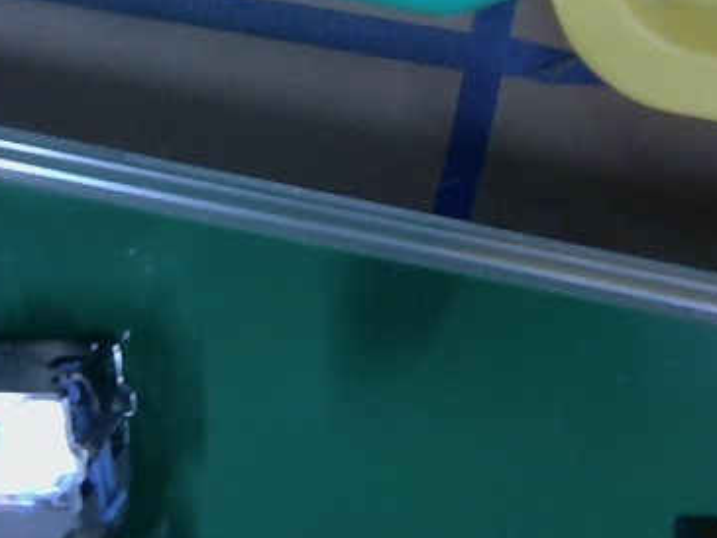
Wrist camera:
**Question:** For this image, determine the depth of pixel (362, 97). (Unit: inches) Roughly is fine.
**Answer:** That's 9 inches.

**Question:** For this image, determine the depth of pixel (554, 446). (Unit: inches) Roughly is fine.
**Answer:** That's 8 inches.

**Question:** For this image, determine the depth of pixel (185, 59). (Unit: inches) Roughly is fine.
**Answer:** That's 9 inches.

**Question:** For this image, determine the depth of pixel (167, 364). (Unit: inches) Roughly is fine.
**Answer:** That's 7 inches.

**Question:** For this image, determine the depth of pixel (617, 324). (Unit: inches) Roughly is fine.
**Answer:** That's 7 inches.

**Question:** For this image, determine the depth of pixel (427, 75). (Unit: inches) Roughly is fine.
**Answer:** That's 9 inches.

